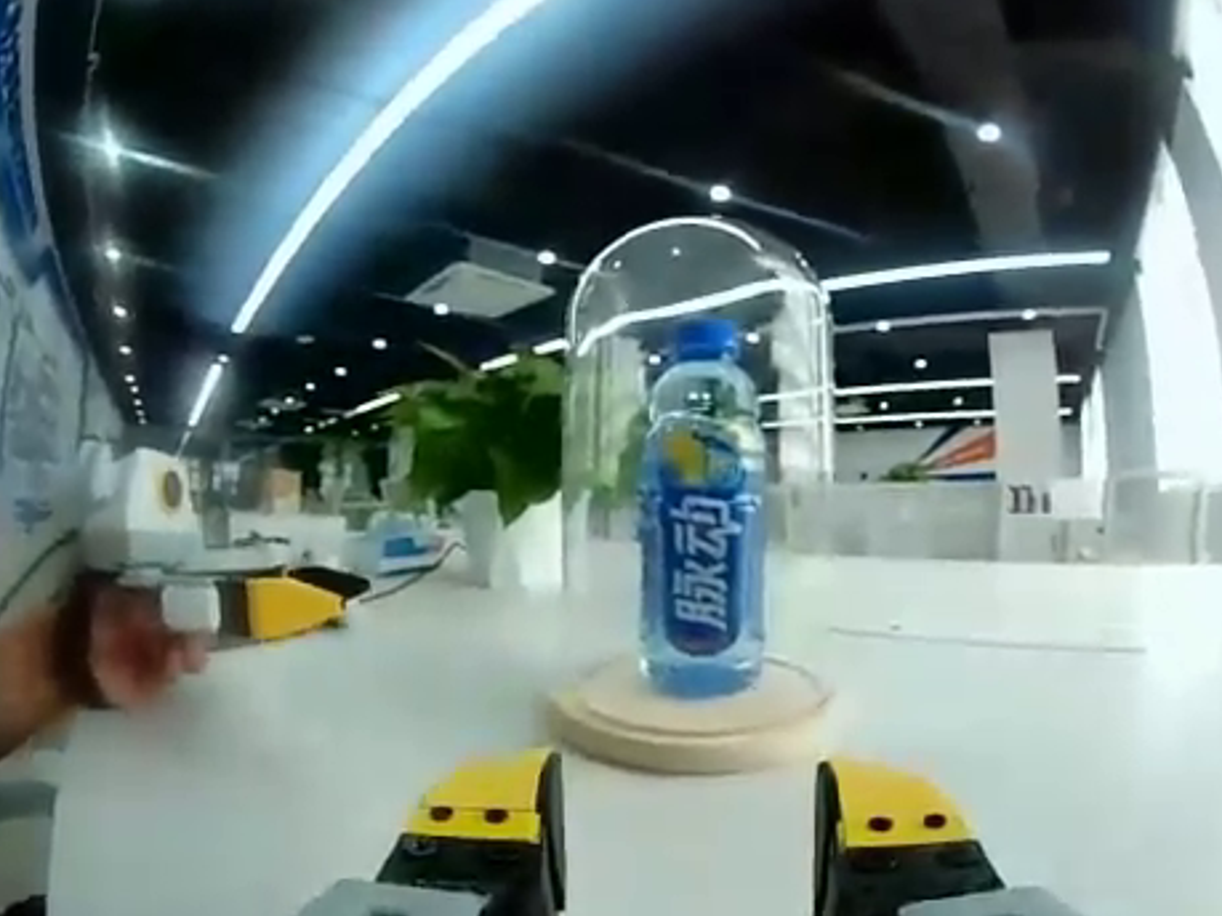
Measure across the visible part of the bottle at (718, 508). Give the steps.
Actual size ≈ 6.6 cm
Edges: (640, 508), (762, 508)
Apparent size = 762 − 640 = 122 px
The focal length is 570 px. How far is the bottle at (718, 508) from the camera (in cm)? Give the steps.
Depth = focal length × actual size / apparent size = 570 × 6.6 / 122 = 30.8 cm
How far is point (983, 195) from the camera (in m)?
3.013
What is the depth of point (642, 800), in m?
0.208
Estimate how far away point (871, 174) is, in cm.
299.2
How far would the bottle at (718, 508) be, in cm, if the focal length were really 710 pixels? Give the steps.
Depth = focal length × actual size / apparent size = 710 × 6.6 / 122 = 38.4 cm
